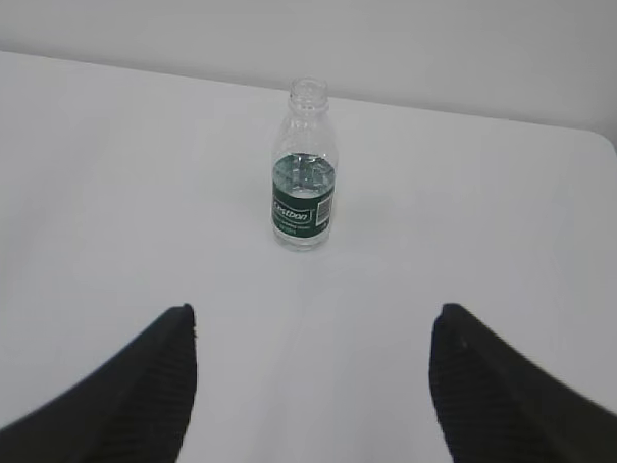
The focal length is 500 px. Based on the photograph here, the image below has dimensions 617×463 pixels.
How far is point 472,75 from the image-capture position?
650 millimetres

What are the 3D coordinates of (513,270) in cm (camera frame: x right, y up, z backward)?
(20.0, -3.8, -48.9)

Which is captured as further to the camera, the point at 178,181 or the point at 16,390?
the point at 178,181

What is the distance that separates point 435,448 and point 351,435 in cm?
6.2

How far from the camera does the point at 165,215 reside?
0.517 meters

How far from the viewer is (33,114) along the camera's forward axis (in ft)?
2.023

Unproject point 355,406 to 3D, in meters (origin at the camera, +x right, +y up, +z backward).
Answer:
(0.036, -0.135, -0.391)

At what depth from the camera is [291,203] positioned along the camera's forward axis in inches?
17.33

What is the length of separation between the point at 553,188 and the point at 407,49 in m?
0.248

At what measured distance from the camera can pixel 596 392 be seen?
40.7cm

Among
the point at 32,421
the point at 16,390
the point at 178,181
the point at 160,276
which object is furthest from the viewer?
the point at 178,181

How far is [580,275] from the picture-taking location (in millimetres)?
488

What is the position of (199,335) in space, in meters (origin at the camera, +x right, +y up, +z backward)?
(-0.092, -0.087, -0.427)

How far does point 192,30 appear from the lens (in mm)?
664

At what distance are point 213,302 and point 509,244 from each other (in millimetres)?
301

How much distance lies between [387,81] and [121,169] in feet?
1.187

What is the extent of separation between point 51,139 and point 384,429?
48.5cm

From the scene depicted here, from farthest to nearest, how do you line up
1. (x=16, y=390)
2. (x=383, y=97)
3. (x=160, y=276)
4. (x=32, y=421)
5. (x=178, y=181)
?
(x=383, y=97) > (x=178, y=181) > (x=160, y=276) > (x=16, y=390) > (x=32, y=421)

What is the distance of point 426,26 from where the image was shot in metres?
0.608

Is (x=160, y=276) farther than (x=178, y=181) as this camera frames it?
No

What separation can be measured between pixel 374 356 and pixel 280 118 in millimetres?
343

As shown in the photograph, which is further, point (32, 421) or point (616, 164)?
point (616, 164)

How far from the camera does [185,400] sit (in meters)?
0.110
